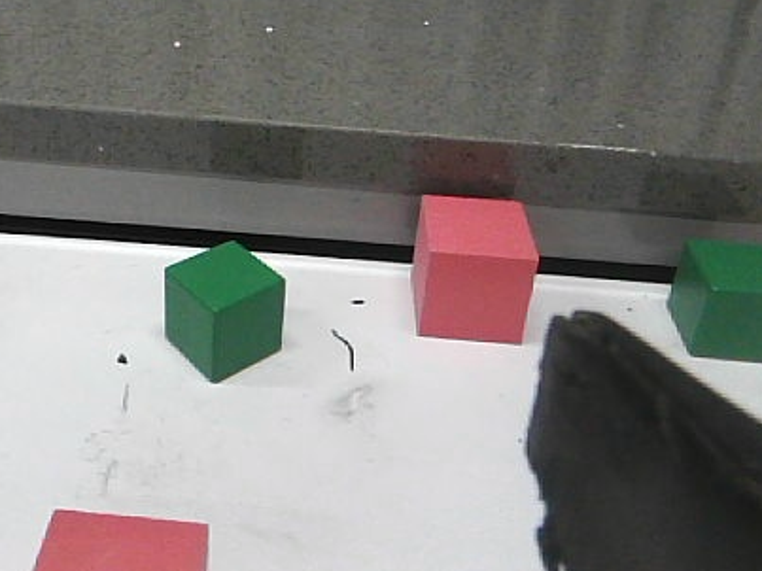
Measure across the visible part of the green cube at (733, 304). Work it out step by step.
True size ≈ 6.6 cm
Opposite edges: (727, 358), (740, 243)
Apparent size = √((740 − 727)² + (358 − 243)²) = 116 px
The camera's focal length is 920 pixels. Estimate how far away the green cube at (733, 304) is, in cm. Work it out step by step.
Distance from the camera = focal length × true size ÷ apparent size = 920 × 6.6 ÷ 116 = 52.3 cm
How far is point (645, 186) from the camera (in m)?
0.56
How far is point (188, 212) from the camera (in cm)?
60.0
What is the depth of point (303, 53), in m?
0.66
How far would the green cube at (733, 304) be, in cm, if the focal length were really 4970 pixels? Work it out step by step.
Distance from the camera = focal length × true size ÷ apparent size = 4970 × 6.6 ÷ 116 = 282.8 cm
